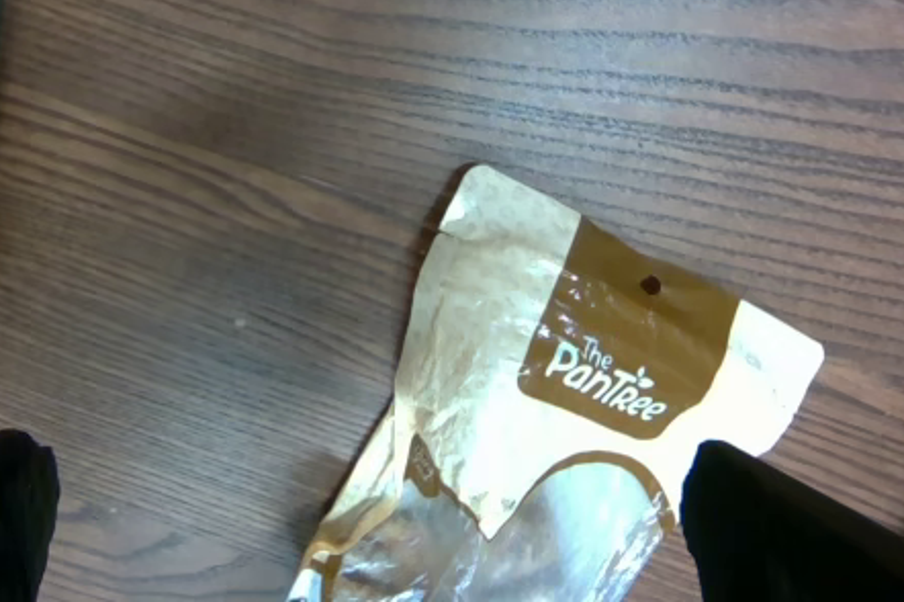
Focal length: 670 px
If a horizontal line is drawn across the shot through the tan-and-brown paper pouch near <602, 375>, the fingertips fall below it.
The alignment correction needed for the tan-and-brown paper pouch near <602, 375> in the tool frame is 8.4 cm to the right and 7.1 cm down.
